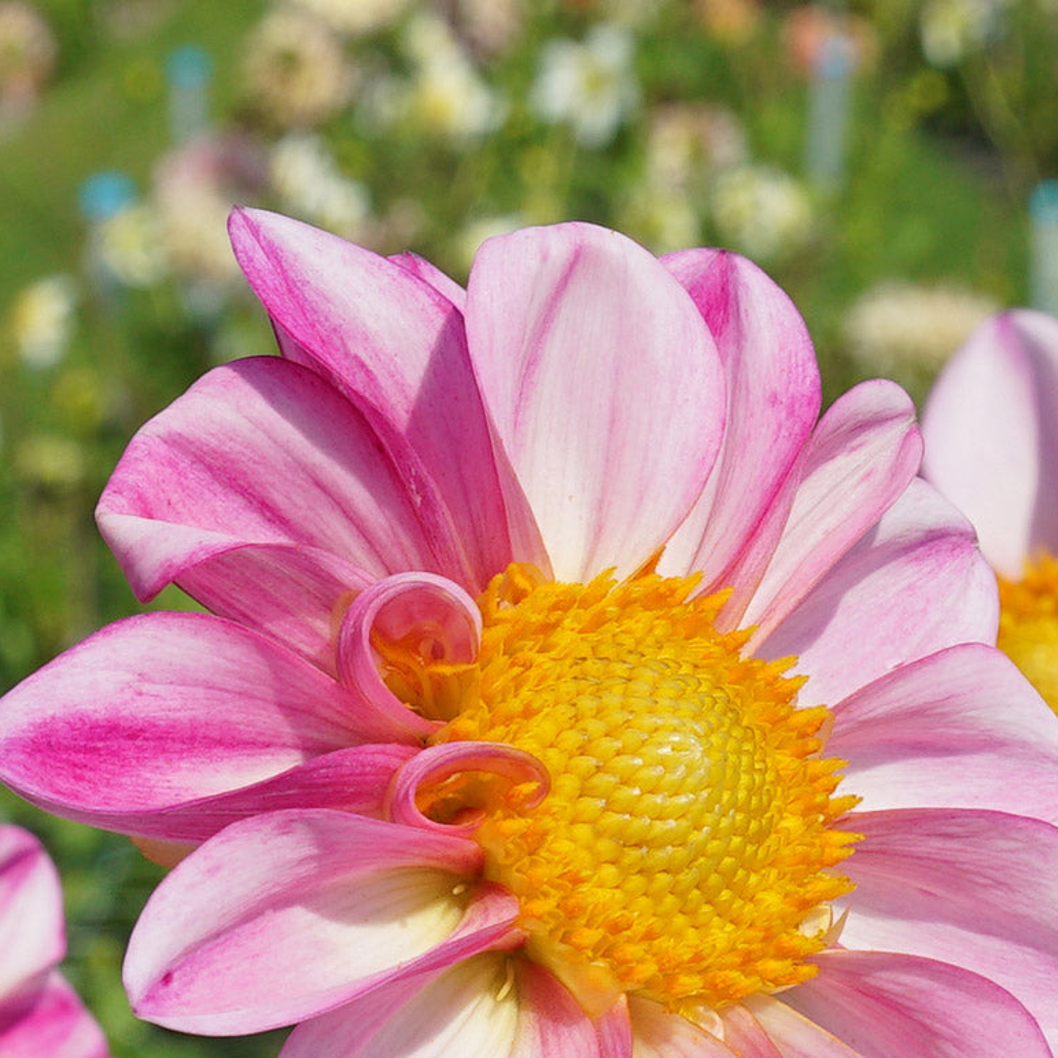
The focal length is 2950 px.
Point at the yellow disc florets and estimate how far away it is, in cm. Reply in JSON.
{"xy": [648, 789], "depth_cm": 24.9}
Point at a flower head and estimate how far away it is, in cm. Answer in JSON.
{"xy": [593, 807], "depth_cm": 24.7}
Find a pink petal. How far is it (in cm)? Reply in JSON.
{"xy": [166, 722], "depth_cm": 22.5}
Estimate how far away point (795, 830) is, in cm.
25.5
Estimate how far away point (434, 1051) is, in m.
0.231
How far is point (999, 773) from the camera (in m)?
0.257
